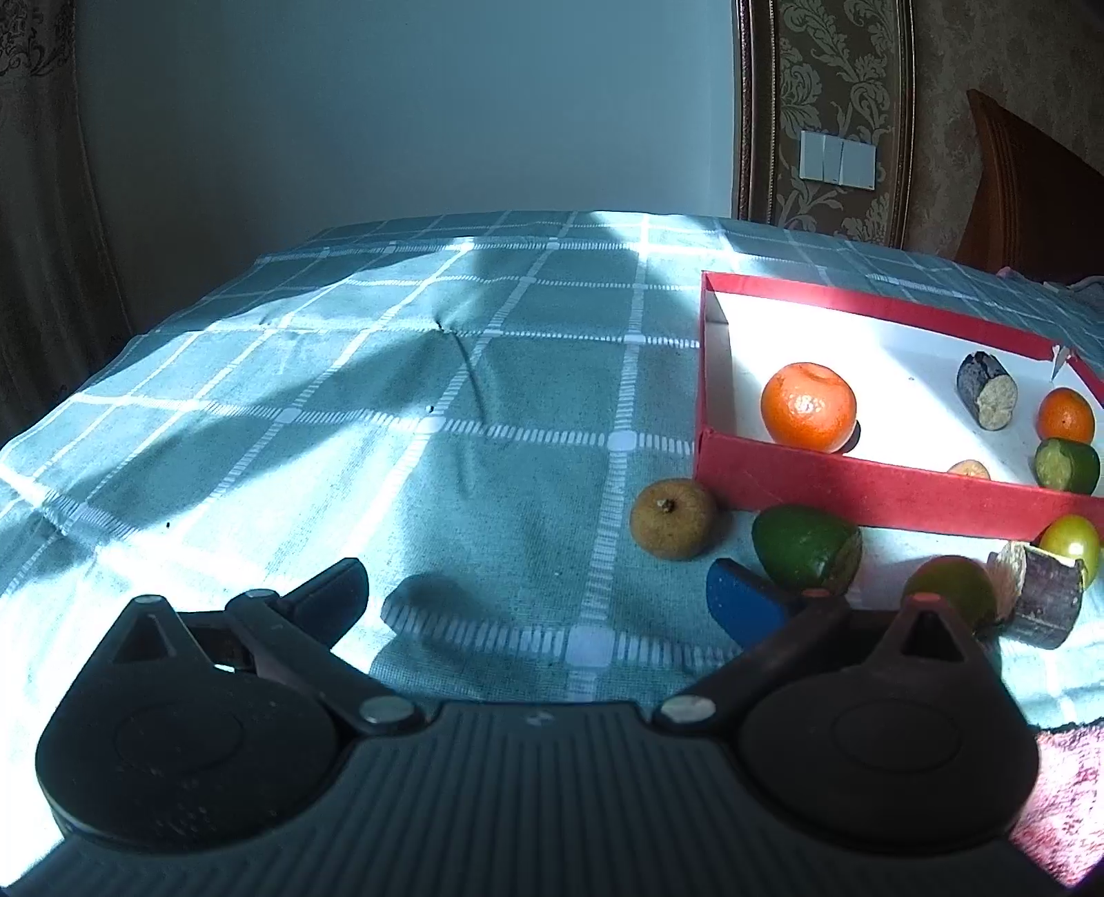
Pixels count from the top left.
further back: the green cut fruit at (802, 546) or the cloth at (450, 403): The cloth
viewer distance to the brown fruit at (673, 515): 6.2 in
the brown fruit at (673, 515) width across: 1.1 in
